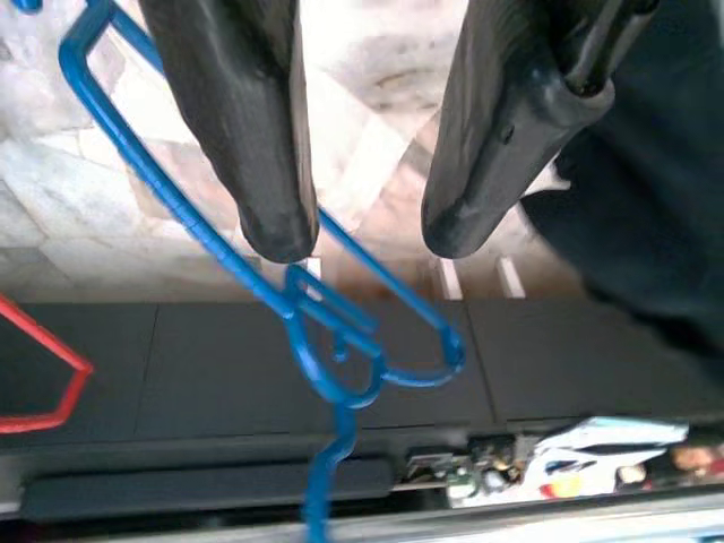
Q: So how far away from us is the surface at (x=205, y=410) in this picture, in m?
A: 0.897 m
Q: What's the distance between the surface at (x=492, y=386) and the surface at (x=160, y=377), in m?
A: 0.716 m
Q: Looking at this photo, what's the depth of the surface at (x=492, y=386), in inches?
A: 38.9 in
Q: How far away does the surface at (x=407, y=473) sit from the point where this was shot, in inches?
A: 41.6 in
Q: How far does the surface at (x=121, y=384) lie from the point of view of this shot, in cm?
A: 91.5 cm
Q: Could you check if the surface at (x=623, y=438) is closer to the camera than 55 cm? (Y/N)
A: N
